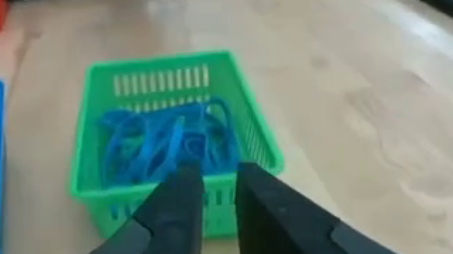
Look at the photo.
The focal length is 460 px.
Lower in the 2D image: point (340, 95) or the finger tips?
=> In the 2D image, the finger tips appear lower than point (340, 95).
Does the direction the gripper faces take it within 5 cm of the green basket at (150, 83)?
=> No
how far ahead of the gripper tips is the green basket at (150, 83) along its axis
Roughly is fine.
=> Something like 10 in.
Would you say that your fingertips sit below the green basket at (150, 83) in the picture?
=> Yes.
